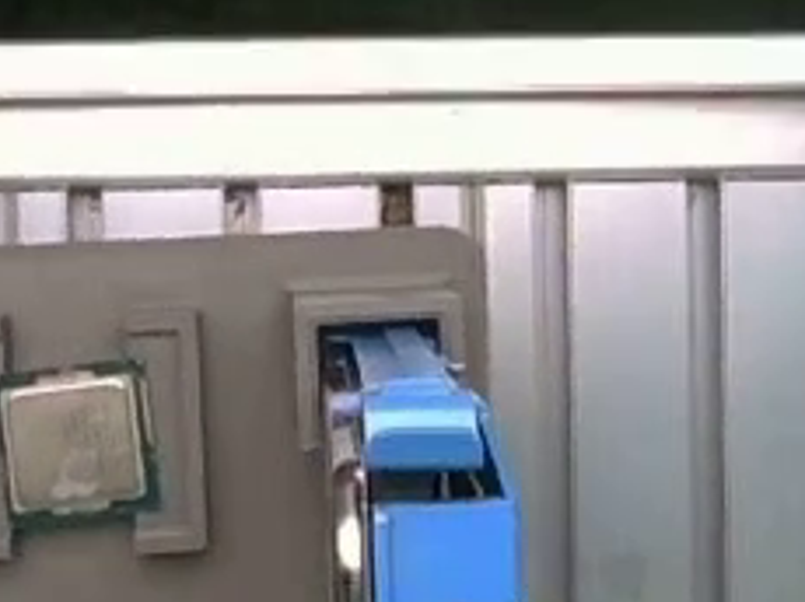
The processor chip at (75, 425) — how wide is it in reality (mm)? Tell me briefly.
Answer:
Side to side, the width of the processor chip at (75, 425) is about 34 mm.
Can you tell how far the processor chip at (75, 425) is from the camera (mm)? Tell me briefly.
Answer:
Seen from the camera, the processor chip at (75, 425) lies at a depth of 332 mm.
